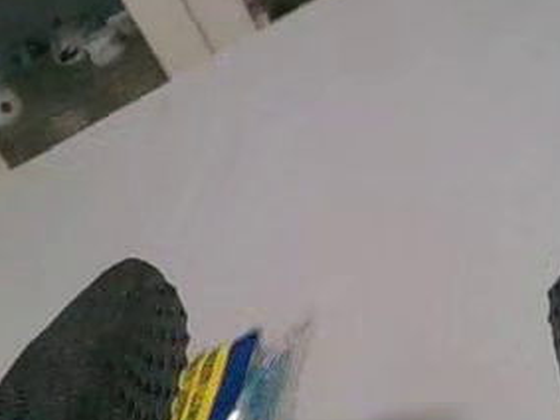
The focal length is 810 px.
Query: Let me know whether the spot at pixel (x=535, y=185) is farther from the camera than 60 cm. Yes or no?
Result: No
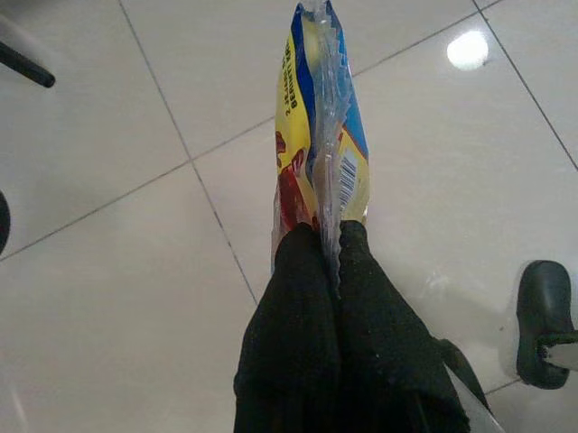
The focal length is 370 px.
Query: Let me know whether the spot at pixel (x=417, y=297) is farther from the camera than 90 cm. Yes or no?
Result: No
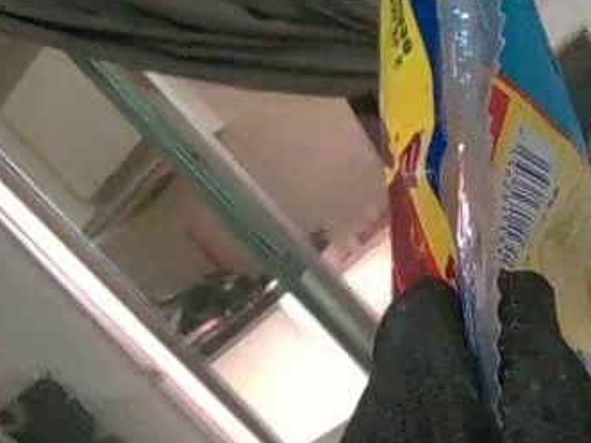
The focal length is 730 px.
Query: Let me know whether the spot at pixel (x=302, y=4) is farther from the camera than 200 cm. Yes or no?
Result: No
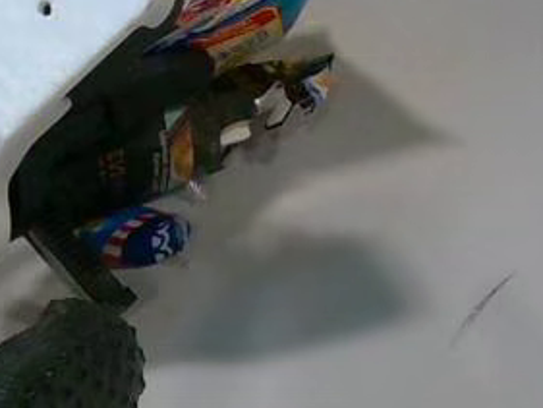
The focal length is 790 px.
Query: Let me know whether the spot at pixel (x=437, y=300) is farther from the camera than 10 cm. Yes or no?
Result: Yes
